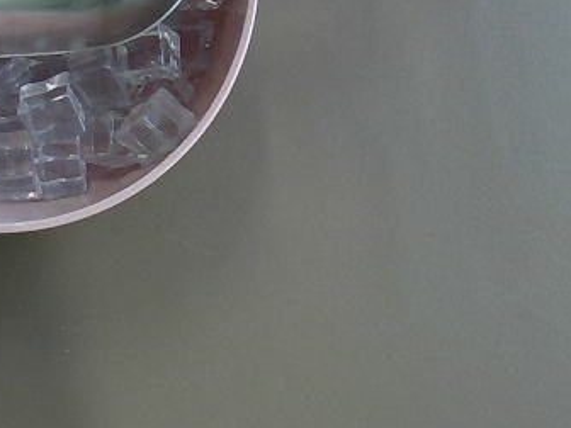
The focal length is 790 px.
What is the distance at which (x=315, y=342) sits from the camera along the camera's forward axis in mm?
396

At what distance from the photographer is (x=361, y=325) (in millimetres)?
399

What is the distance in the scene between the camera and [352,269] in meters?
0.400

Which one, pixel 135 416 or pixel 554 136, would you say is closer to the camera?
pixel 135 416

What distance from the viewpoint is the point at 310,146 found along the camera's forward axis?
0.401 metres

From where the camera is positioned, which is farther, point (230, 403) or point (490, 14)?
point (490, 14)

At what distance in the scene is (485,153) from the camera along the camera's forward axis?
41.1 cm

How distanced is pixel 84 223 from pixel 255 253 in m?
0.087

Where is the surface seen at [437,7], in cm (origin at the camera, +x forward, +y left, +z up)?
(41.2, -7.6, 10.4)

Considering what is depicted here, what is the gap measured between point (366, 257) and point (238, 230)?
6.6cm

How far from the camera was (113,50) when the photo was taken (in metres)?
0.327

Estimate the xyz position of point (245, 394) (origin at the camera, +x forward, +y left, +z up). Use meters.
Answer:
(0.391, 0.020, -0.091)

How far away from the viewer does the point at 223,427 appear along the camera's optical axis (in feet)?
1.275

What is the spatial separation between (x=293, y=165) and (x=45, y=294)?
0.459 feet

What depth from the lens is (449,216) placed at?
16.04 inches

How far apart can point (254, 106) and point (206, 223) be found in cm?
6.3

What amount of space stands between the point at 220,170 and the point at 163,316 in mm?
79

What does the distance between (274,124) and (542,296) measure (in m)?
0.162

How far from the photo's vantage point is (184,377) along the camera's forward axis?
1.272 ft

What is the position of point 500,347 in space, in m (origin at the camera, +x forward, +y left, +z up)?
(0.407, -0.109, -0.068)

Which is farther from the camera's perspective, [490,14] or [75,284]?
[490,14]
